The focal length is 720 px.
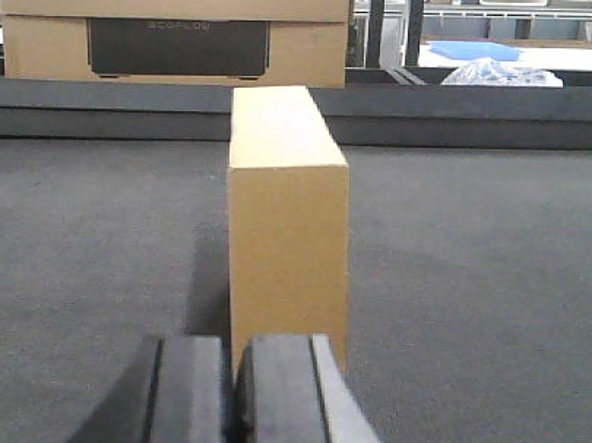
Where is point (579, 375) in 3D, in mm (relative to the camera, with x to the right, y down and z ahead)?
(174, 94, 478)

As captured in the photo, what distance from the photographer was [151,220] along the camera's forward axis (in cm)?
68.9

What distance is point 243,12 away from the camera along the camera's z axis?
3.166ft

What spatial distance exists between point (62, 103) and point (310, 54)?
0.350m

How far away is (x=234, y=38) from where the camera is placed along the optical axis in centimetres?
98.4

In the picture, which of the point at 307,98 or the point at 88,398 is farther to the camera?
the point at 307,98

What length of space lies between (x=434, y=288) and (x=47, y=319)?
0.295m

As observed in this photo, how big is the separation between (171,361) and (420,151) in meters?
0.919

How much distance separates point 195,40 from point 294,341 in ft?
3.011

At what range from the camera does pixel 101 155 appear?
35.14 inches

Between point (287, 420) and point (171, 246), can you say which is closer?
point (287, 420)

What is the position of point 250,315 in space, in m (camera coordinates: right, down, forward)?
(-0.022, 0.045, 0.349)

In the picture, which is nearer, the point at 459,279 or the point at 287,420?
the point at 287,420

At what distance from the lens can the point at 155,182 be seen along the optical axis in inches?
31.58

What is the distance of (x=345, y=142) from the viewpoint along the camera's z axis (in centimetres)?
100.7

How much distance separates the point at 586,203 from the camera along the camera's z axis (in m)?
0.806

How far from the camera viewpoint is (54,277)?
55.6cm

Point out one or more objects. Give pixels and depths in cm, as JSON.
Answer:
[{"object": "black panel", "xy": [180, 48], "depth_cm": 98.0}]
